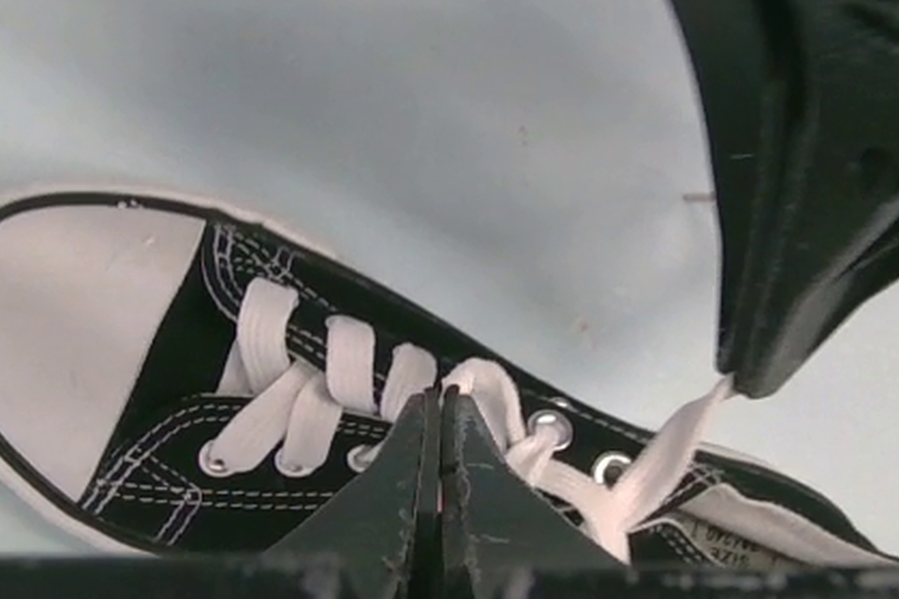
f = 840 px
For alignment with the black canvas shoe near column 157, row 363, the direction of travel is left.
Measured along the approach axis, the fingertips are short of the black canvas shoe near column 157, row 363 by 2.8 cm.
